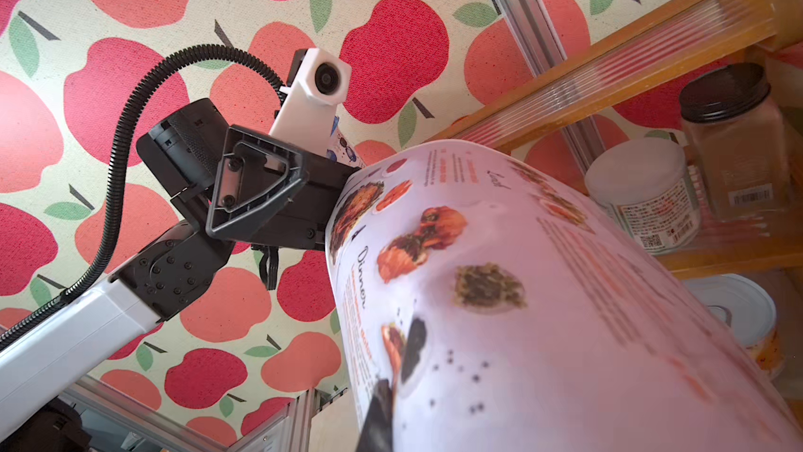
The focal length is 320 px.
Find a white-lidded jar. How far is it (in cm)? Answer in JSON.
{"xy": [639, 199], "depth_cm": 24.9}
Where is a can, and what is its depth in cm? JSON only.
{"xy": [738, 321], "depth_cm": 27.3}
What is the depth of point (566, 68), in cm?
30.4
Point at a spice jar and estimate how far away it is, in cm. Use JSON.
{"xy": [733, 138], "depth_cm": 22.0}
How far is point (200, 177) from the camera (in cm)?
22.9
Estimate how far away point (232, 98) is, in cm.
47.8
